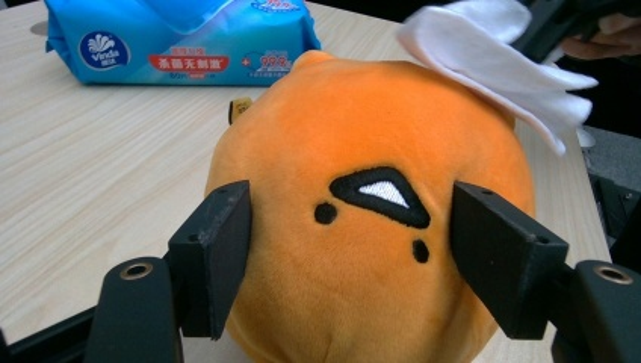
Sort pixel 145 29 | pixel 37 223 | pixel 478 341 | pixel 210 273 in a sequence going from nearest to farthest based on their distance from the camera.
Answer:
pixel 210 273 → pixel 478 341 → pixel 37 223 → pixel 145 29

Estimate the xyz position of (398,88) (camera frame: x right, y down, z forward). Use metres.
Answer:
(0.023, -0.027, 0.096)

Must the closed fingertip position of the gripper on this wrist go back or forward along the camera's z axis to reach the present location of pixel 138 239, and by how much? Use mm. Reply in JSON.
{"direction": "forward", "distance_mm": 60}

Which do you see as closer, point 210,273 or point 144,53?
point 210,273

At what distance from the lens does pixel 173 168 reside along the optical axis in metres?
0.21

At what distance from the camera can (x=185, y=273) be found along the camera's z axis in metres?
0.06

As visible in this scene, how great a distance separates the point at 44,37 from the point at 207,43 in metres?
0.20

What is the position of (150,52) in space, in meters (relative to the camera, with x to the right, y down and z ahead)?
(-0.131, -0.100, 0.252)

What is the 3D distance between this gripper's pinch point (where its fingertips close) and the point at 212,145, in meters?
0.15

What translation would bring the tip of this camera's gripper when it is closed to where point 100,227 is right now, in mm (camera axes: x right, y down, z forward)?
(-128, 17, 63)

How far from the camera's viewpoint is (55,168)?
0.667ft

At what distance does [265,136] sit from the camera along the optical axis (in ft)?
0.31

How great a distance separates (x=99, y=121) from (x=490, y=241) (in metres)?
0.27

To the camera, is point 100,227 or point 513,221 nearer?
point 513,221

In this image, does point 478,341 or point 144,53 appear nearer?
point 478,341

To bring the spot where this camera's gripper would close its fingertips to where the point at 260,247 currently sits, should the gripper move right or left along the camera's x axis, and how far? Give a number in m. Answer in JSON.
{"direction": "left", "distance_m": 0.025}

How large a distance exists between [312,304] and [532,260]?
49 millimetres

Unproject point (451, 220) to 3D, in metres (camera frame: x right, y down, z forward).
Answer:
(0.035, 0.010, 0.088)

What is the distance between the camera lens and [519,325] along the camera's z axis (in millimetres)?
68

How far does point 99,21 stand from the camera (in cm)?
23.6

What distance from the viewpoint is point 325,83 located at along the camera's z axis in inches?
3.90

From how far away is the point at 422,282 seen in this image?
82mm

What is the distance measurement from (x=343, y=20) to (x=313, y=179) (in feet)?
1.32

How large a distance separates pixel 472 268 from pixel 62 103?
0.991 feet

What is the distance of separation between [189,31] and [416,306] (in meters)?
0.25

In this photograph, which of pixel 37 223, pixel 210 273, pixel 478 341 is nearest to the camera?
pixel 210 273

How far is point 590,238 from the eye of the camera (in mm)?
202
